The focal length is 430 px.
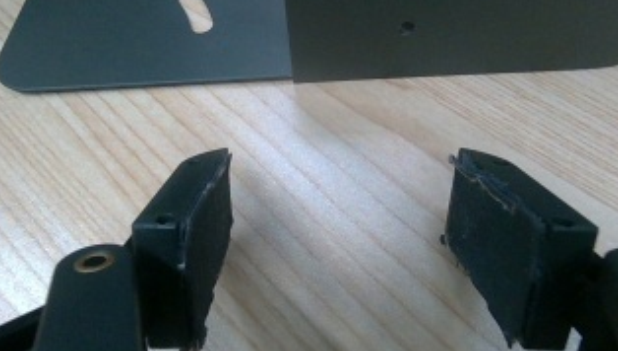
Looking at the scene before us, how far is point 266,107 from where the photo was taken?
0.433 ft

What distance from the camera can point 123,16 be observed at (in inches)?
6.04

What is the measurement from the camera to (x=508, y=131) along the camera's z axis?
12.4 cm

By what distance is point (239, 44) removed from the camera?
0.14 meters

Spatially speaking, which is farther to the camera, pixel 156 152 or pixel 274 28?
pixel 274 28

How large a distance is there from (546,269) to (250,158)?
0.268 feet

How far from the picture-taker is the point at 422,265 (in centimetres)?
10.7

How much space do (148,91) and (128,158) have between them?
25 millimetres

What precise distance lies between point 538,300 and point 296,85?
0.09m

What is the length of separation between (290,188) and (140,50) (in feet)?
0.25

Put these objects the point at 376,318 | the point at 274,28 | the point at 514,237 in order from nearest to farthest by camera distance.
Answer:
the point at 514,237, the point at 376,318, the point at 274,28

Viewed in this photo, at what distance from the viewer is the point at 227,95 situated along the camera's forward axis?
0.14 metres

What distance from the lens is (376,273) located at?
106 mm

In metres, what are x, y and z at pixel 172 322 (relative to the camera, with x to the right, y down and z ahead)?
(-0.022, 0.023, 0.068)

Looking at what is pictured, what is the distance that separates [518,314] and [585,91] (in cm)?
9.5

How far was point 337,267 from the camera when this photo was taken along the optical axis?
0.11 m

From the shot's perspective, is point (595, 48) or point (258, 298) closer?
point (258, 298)

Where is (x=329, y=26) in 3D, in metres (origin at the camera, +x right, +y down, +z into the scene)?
(0.006, -0.041, 0.116)

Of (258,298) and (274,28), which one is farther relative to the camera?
(274,28)

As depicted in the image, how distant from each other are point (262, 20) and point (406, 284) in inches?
3.97

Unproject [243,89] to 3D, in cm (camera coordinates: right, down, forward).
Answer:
(-2.1, -2.7, 13.5)

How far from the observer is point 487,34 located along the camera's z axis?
0.12 meters

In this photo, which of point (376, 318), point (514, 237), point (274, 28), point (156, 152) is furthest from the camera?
point (274, 28)
